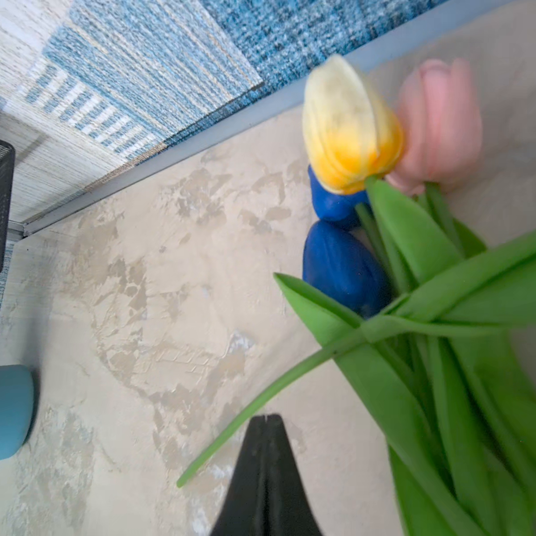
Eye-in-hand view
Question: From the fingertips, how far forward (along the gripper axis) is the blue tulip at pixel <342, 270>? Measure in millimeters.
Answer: 44

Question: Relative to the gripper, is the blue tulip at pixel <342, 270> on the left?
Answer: No

